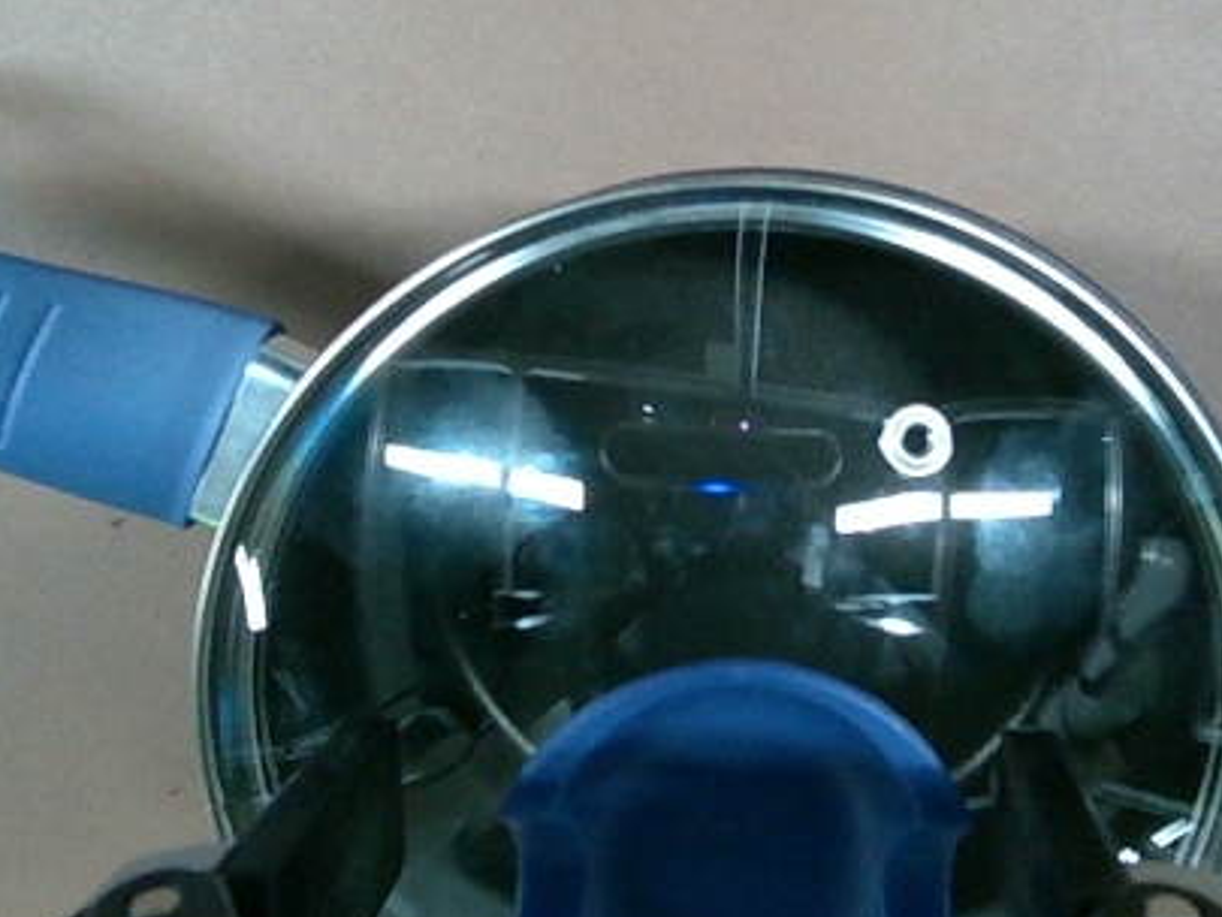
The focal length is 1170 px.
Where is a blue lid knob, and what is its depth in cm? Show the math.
Pixel: (743, 867)
Endpoints: (520, 868), (951, 868)
Apparent size = 951 − 520 = 431 px
Physical size ≈ 5.2 cm
Distance from the camera = focal length × physical size / apparent size = 1170 × 5.2 / 431 = 14.1 cm
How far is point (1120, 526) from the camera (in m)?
0.19
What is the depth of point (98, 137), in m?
0.25
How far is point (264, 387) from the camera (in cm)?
18.7
